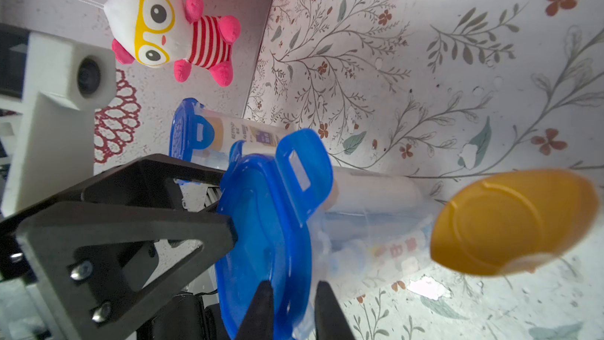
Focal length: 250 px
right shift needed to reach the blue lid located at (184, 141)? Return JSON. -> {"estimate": false}
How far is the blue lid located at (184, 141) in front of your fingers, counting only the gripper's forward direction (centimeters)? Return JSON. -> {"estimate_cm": 16.6}
